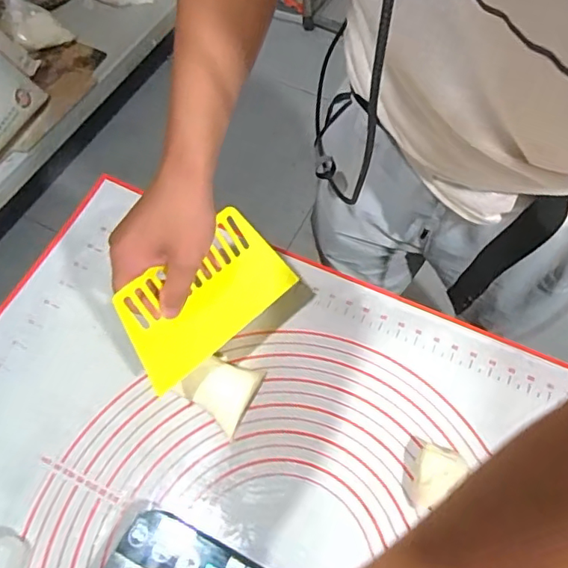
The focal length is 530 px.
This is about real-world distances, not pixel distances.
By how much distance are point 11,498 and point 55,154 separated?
1.300 meters

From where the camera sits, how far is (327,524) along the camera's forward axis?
0.510 metres

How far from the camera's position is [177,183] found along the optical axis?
1.370 ft

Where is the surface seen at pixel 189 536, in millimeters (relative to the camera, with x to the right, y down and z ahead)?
(-80, 217, 494)

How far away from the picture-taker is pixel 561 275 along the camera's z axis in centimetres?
55.8

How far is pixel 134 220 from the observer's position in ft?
1.403

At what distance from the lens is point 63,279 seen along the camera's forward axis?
0.619 metres

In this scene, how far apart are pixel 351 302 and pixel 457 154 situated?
0.242 metres

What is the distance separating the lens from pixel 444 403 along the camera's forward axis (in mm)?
536

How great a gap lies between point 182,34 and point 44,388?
378 mm

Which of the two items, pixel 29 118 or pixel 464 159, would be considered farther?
pixel 29 118

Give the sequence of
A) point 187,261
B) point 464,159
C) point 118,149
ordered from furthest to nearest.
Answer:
point 118,149, point 187,261, point 464,159

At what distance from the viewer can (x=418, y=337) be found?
0.565m

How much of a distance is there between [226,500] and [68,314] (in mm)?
261

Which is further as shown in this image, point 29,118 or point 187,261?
point 29,118

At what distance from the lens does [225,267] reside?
48.9 centimetres

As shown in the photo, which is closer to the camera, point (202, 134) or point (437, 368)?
point (202, 134)

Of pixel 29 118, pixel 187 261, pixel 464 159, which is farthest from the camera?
pixel 29 118

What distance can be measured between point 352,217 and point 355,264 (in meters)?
0.126

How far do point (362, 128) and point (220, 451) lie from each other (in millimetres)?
357

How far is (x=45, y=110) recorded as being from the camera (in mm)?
1533

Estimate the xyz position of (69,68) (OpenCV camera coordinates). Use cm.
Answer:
(-65.0, -65.9, 161.9)

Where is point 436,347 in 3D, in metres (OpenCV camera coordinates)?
(0.161, 0.066, 0.560)
